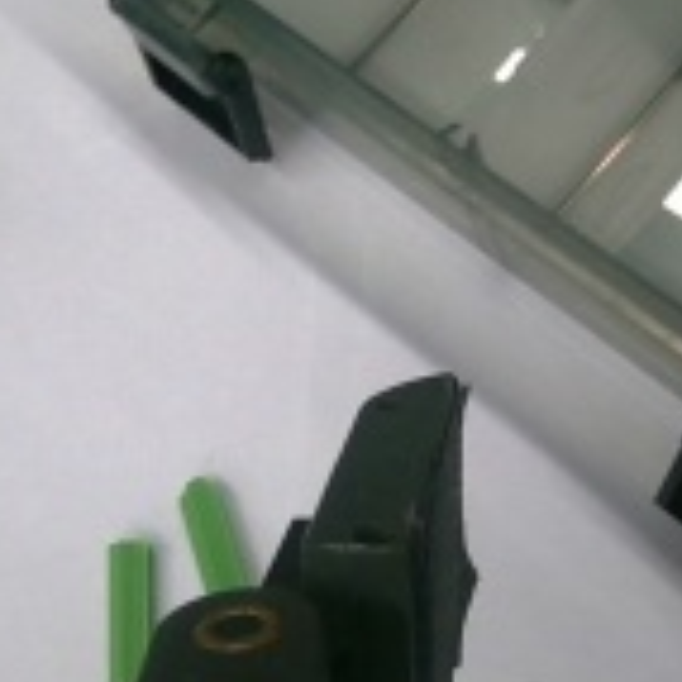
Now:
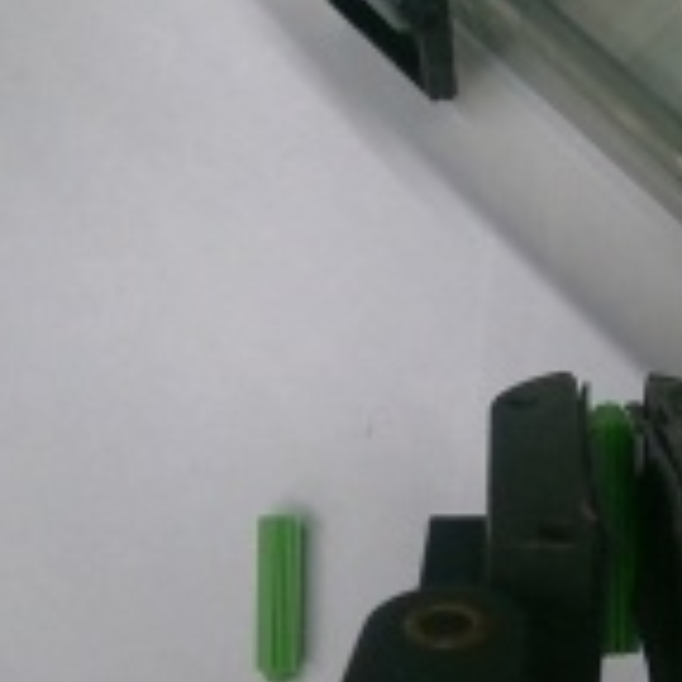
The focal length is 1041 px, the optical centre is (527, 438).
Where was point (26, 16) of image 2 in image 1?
out of view
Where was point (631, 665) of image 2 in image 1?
[464, 647]
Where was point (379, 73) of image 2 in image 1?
[206, 146]
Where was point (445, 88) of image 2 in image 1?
[260, 149]
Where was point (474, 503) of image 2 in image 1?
[306, 510]
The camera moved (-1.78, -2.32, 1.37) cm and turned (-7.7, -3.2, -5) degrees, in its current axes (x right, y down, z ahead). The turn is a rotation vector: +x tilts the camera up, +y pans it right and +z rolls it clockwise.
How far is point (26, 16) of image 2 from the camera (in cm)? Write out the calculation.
In image 1: out of view, so can't triangulate
Estimated depth ≈ 18.2 cm
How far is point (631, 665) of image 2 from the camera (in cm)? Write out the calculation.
In image 1: (464, 647)
Lens distortion: small
With the camera's turn undone = (464, 647) rotated by (7.7, 3.2, 5) degrees = (511, 501)
Parallax in y = 501 - 665 = -164 px
Pixels from centre = 501 - 438 = 63 px
Depth = (focal length * move down - pixels from centre * move ahead) / parallax = (1041 * (-2.32) - 63 * 1.37) / (-164) = (-2415.12 - 86.31) / (-164) = -2501.43 / (-164) = 15.3 cm
